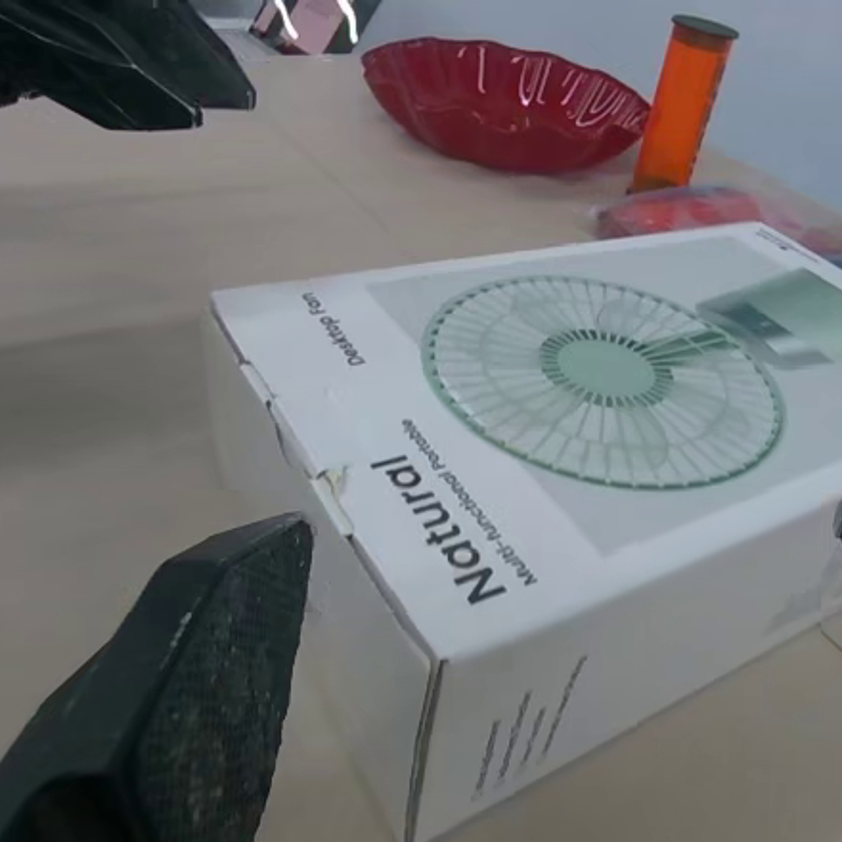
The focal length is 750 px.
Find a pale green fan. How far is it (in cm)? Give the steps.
Position in the image: (598, 381)
Opposite edges: (425, 333), (779, 432)
Apparent span = √((779 − 425)² + (432 − 333)²) = 368 px
Actual span ≈ 11.0 cm
Distance = focal length × actual span ÷ apparent span = 750 × 11.0 ÷ 368 = 22.4 cm
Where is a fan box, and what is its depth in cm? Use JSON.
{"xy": [567, 464], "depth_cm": 19.1}
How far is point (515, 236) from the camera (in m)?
0.512
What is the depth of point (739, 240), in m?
0.331
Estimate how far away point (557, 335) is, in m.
0.240
